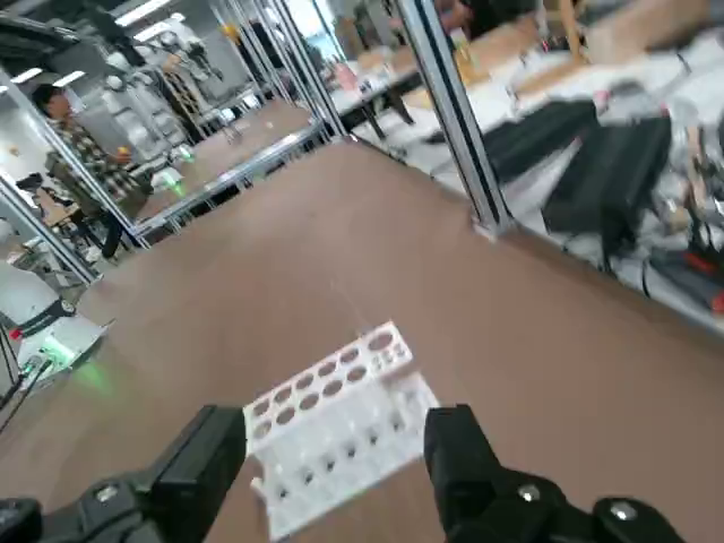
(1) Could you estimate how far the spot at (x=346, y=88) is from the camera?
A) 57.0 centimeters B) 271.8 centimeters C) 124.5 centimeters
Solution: B
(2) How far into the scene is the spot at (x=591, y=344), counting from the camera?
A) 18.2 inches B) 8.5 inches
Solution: A
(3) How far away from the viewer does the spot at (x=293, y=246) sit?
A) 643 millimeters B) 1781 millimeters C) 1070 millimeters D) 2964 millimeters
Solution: C
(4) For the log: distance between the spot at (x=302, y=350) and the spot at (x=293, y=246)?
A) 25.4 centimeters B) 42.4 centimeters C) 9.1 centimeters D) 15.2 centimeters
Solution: B
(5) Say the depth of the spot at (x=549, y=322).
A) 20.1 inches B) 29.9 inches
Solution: A
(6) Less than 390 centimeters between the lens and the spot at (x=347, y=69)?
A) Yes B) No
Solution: A
